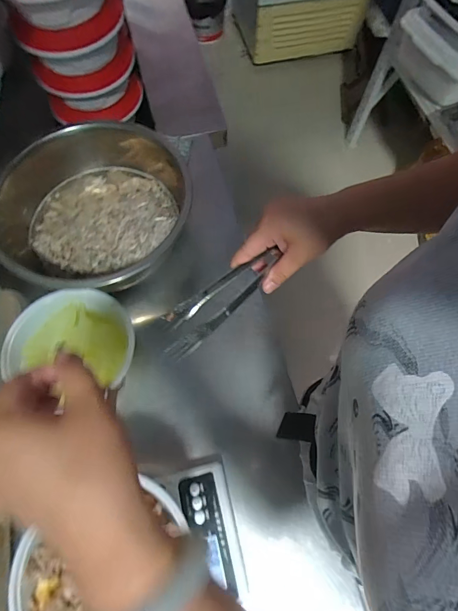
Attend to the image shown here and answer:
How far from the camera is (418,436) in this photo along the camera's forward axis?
192 millimetres

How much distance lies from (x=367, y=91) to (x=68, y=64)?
1.519 metres

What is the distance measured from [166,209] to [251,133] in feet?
4.061

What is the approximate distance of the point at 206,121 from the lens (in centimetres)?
82.1

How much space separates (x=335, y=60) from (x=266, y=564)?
8.391ft

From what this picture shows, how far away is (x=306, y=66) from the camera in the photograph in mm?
2076

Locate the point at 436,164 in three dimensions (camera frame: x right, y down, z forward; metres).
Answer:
(0.212, -0.145, 0.362)

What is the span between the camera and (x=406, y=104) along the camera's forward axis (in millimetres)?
1641

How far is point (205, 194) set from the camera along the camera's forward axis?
662mm

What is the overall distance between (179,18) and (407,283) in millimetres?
925

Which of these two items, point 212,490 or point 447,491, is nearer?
point 447,491

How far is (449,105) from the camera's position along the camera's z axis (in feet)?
3.802

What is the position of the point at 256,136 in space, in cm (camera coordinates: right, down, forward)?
(12.6, -79.5, 163.8)

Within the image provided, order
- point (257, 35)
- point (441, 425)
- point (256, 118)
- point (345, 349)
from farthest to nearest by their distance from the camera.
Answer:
point (257, 35), point (256, 118), point (345, 349), point (441, 425)

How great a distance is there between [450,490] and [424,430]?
0.029 metres

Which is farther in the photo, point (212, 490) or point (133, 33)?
point (133, 33)

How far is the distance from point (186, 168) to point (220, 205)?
0.409 feet

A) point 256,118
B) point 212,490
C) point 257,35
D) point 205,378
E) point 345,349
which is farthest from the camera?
point 257,35

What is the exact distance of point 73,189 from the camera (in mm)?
591

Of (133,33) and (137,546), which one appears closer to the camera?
(137,546)

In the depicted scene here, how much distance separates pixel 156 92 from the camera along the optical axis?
73.5 cm

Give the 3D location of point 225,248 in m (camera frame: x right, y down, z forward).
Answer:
(-0.008, -0.101, 0.611)

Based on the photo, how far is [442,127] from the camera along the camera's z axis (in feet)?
4.047
